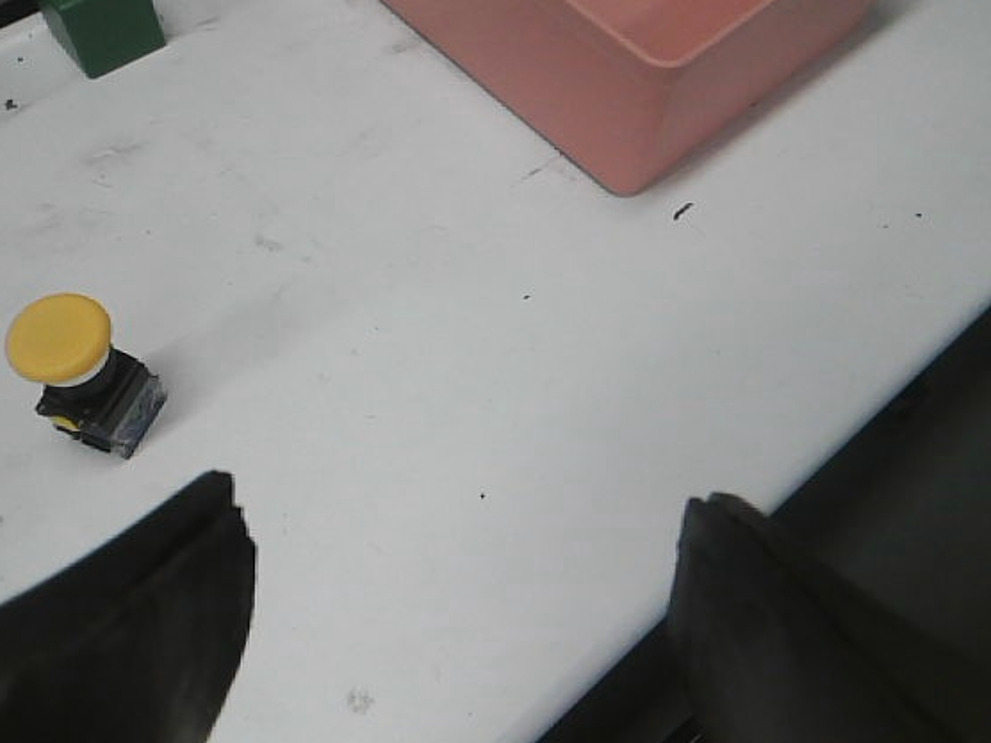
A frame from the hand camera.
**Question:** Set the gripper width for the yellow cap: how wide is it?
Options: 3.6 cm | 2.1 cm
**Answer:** 3.6 cm

